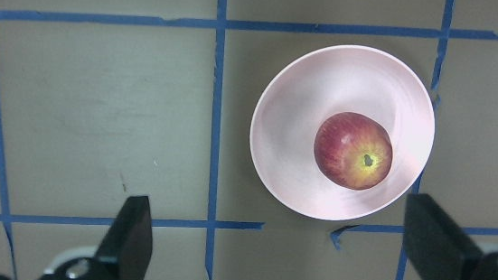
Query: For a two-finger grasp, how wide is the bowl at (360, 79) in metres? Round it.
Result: Close to 0.20 m.
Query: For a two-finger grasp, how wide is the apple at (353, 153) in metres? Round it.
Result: Close to 0.08 m.
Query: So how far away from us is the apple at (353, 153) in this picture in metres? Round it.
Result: The camera is 0.41 m from the apple at (353, 153).
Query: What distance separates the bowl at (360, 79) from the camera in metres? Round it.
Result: I'd estimate 0.45 m.
